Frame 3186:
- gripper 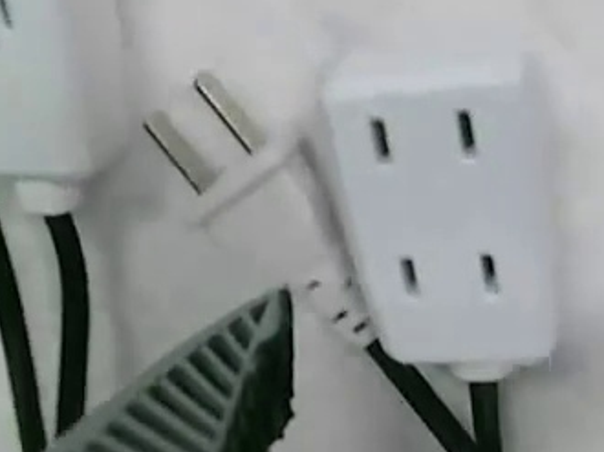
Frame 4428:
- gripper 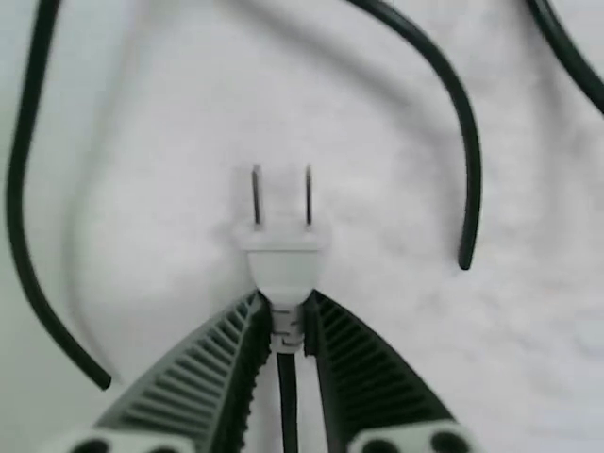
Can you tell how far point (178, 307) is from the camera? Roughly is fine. Approx. 127 mm
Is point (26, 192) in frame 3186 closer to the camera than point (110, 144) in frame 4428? No
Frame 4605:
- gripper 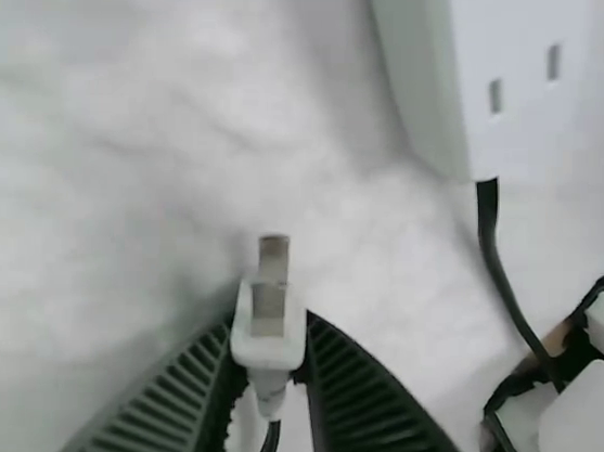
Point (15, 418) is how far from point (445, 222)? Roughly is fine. Approx. 109 mm
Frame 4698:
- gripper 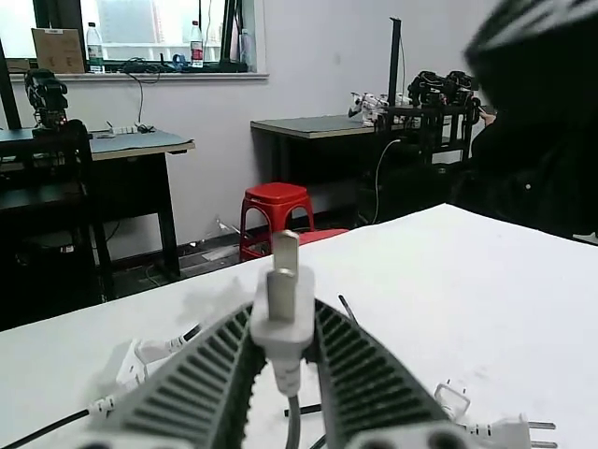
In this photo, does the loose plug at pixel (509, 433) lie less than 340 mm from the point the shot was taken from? Yes
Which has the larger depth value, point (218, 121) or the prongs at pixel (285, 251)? Point (218, 121)
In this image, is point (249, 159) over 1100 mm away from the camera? Yes
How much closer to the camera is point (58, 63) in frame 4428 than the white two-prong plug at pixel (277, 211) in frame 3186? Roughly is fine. 50 mm
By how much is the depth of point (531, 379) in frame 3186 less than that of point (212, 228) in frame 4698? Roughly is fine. 2301 mm
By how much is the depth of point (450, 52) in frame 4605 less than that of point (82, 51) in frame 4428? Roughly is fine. 22 mm
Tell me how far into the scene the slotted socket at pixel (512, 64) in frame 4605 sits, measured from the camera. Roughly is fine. Approx. 80 mm
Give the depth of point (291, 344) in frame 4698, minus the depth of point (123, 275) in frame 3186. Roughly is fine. -62 mm
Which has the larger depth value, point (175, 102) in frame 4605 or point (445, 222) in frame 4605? Point (445, 222) in frame 4605
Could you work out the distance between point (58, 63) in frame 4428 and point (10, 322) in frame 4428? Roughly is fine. Approx. 80 mm
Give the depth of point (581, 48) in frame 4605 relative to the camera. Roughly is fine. Approx. 84 mm
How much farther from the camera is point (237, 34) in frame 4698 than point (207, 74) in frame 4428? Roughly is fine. 2235 mm
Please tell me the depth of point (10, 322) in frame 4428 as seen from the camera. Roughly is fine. Approx. 129 mm
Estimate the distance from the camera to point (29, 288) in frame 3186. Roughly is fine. Approx. 175 mm
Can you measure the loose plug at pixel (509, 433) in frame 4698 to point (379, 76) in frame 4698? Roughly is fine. Approx. 2750 mm
